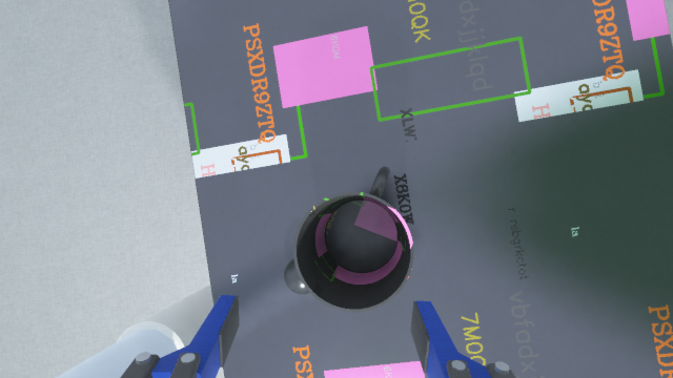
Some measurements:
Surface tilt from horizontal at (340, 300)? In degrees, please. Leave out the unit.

89

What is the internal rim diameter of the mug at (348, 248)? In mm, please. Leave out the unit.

90

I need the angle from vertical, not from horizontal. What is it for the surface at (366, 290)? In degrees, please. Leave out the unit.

3

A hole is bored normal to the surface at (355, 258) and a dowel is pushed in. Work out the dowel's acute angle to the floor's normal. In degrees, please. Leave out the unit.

0

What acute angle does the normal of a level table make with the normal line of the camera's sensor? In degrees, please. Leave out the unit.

7

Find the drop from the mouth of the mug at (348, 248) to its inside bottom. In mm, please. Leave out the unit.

111

